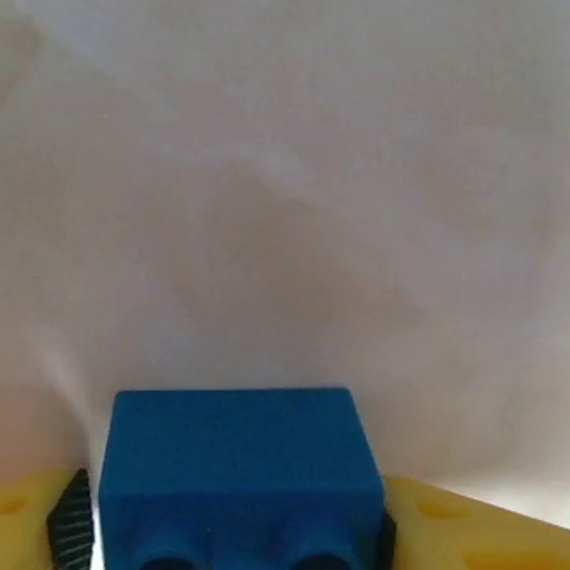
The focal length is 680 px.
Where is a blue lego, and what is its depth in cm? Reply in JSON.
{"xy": [240, 498], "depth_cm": 7.3}
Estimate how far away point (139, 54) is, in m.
0.074
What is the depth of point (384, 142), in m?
0.079
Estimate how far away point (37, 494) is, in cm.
8.1
